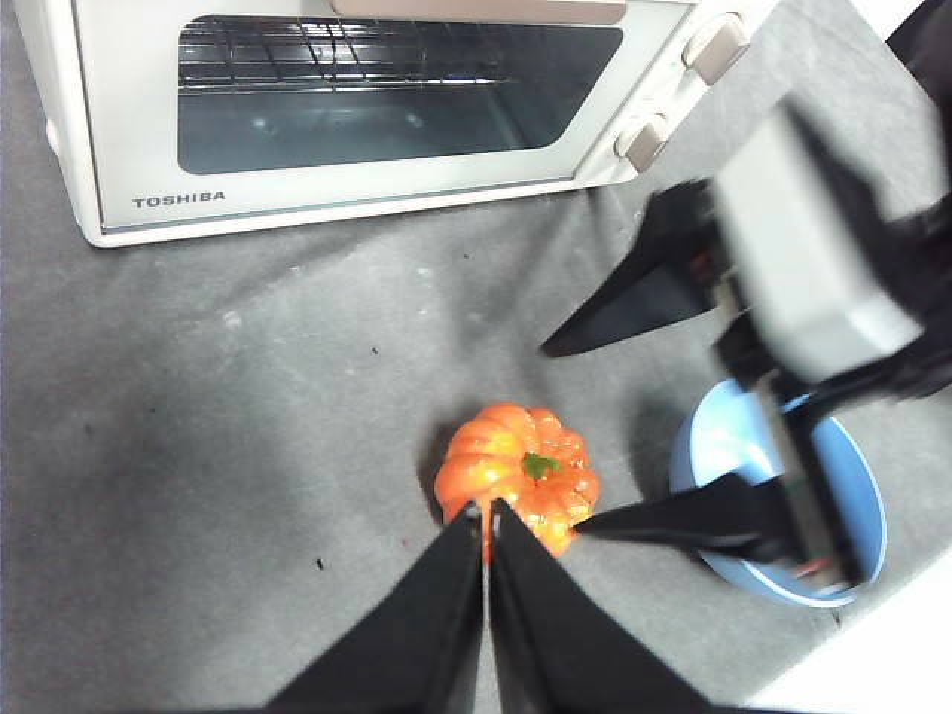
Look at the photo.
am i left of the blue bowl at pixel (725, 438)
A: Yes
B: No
A
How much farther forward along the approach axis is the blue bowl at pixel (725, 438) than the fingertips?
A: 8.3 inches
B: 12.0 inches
B
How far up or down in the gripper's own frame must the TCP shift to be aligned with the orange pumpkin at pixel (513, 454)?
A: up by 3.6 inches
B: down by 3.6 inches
B
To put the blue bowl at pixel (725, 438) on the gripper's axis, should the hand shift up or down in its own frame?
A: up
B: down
B
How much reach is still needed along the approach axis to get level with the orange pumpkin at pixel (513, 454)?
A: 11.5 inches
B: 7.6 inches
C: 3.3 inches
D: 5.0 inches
B
